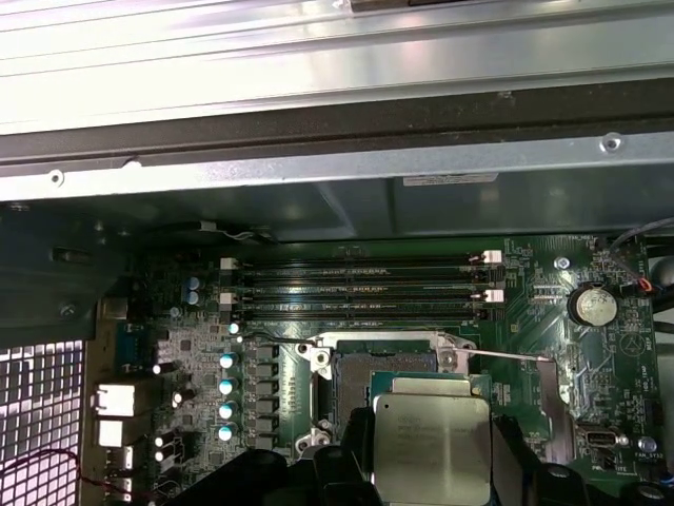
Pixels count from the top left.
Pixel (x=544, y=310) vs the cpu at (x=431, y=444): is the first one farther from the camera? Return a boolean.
true
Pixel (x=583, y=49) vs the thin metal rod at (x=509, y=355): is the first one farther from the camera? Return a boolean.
true
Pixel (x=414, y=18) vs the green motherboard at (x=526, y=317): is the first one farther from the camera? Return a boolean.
true
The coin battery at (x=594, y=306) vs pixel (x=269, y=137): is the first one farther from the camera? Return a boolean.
true
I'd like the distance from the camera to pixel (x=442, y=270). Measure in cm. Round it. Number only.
24
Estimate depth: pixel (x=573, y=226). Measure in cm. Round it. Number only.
21
